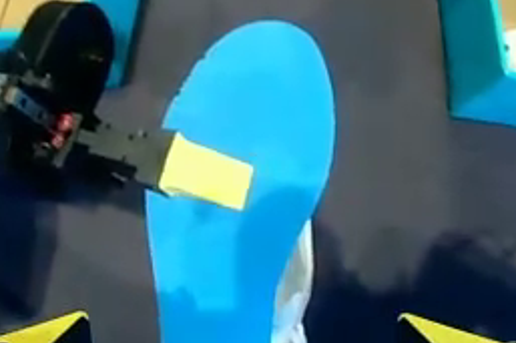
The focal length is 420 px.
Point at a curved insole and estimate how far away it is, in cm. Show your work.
Position in the image: (253, 101)
Edge pixels: (146, 216), (291, 249)
Size in the image = sqrt((291 - 146)**2 + (249 - 216)**2) = 149 px
Real size ~ 7.4 cm
Distance from the camera = focal length * real size / size in the image = 420 * 7.4 / 149 = 20.9 cm
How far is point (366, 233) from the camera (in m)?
0.460
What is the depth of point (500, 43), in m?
0.349
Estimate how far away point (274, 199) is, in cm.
20.6
